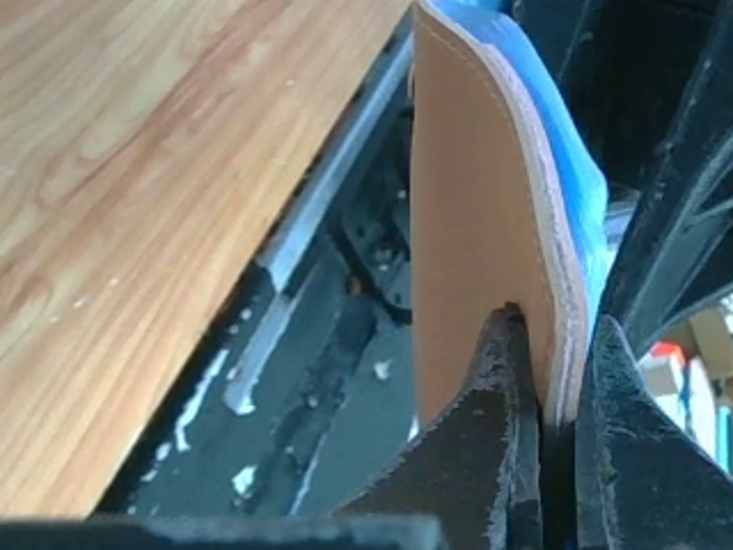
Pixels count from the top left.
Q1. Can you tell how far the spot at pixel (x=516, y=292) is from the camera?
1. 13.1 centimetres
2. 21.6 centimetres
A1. 1

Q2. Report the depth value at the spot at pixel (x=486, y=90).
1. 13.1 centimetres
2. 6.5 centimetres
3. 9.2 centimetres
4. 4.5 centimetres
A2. 1

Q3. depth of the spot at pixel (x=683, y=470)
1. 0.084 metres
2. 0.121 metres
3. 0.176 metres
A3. 1

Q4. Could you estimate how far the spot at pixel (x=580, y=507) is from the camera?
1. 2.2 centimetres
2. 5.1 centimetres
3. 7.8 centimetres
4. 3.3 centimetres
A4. 3

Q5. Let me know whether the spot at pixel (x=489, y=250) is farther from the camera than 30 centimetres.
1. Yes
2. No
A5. 2

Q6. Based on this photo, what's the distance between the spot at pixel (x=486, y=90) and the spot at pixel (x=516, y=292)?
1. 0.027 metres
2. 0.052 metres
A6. 1

